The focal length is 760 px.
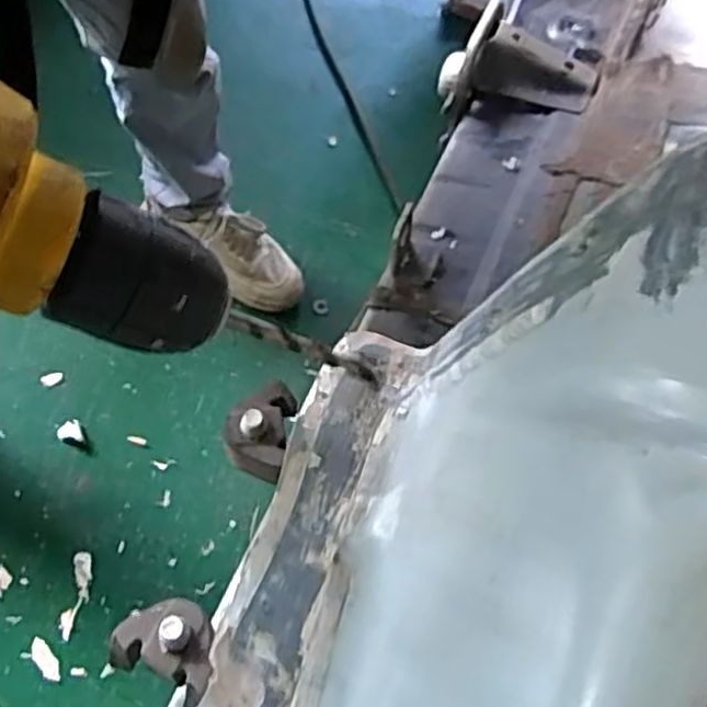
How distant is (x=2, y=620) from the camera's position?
0.822 metres

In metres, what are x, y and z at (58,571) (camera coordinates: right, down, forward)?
(-0.356, 0.261, 0.863)

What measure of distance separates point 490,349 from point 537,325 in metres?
0.021

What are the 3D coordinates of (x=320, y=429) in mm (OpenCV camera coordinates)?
(-13, 24, 248)

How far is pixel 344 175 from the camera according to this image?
4.100 ft

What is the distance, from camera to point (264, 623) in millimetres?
217

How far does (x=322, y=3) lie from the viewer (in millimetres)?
1420

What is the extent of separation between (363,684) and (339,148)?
117.2 centimetres

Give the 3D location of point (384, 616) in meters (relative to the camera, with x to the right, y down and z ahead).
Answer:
(0.005, 0.061, 0.186)

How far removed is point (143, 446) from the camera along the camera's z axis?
952mm

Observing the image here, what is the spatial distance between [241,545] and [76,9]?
0.633 m

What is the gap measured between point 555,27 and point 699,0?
106 mm

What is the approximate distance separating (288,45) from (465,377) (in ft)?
4.332

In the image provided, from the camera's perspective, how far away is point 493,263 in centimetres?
56.3

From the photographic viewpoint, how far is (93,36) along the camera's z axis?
66.2cm

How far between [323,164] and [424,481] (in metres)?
1.119

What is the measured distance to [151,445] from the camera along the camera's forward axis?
0.957 metres

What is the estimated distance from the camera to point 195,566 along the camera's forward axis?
907 mm
